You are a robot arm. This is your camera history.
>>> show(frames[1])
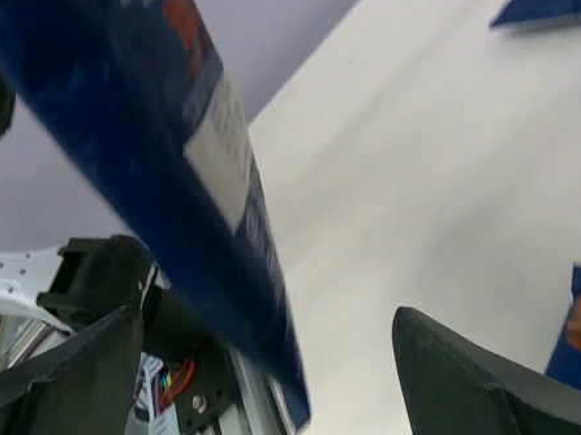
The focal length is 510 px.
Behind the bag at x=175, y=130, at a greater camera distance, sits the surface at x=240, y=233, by 2.0cm.
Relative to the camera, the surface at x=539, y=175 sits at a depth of 32.8cm.
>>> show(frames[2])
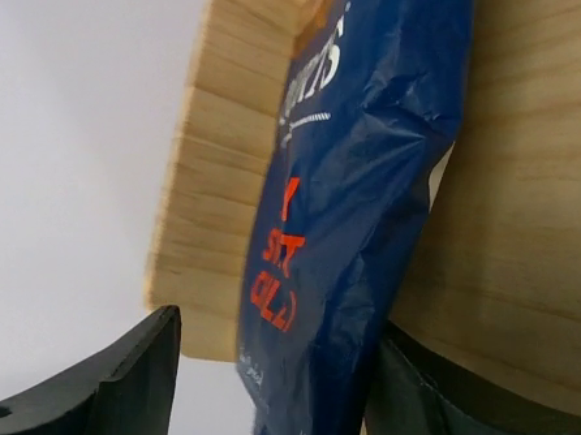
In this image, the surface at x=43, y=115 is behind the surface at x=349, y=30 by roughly 21.1cm.
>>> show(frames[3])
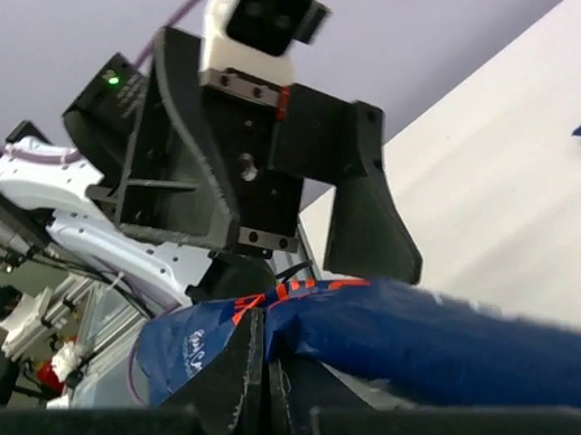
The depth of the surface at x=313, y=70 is 76.4cm.
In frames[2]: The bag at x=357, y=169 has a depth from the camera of 12.9cm.
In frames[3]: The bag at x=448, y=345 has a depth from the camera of 10.3cm.
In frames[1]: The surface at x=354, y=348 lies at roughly 35.4cm from the camera.
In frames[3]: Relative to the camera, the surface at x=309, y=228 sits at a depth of 77.1cm.
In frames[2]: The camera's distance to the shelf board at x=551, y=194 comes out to 12.8cm.
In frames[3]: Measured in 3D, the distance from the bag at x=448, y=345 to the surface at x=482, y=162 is 54.9cm.
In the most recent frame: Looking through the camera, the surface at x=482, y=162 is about 61.0cm away.
